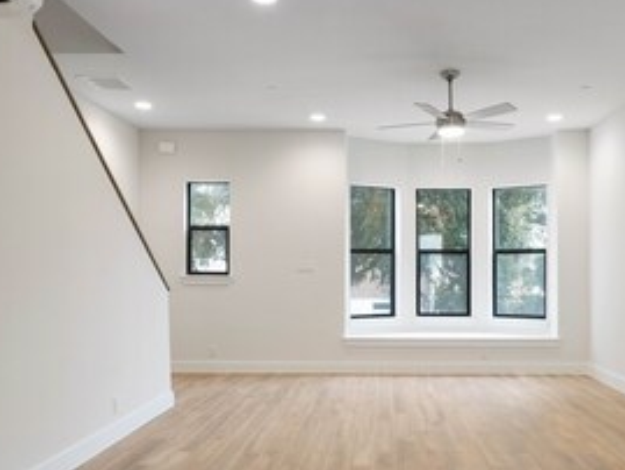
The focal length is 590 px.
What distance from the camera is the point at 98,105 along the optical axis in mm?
6347

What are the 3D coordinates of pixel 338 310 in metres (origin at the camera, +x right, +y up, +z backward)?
(0.36, -0.92, -7.01)

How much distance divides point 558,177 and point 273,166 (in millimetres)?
3416

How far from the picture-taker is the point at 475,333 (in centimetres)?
744

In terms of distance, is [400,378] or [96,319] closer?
[96,319]

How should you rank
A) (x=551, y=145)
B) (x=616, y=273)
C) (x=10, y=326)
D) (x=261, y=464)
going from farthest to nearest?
(x=551, y=145)
(x=616, y=273)
(x=261, y=464)
(x=10, y=326)

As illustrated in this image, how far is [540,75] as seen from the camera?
4.88 meters

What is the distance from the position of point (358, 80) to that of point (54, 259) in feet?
9.56

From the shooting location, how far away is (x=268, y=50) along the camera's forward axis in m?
4.53

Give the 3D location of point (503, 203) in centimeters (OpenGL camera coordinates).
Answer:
(263, 41, -772)

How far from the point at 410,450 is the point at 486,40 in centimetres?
292

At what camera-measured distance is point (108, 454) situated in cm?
390

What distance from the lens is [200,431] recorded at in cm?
445

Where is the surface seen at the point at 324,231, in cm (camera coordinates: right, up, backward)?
(20, 2, -708)

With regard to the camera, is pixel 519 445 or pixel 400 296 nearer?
pixel 519 445

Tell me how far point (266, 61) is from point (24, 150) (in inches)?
84.1

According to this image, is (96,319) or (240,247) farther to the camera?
(240,247)

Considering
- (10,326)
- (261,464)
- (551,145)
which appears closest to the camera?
(10,326)

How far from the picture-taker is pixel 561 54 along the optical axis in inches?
173

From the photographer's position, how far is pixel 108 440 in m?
4.07

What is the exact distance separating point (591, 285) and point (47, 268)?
569 centimetres

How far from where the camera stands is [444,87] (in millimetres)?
5257

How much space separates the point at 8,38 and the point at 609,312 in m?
5.77
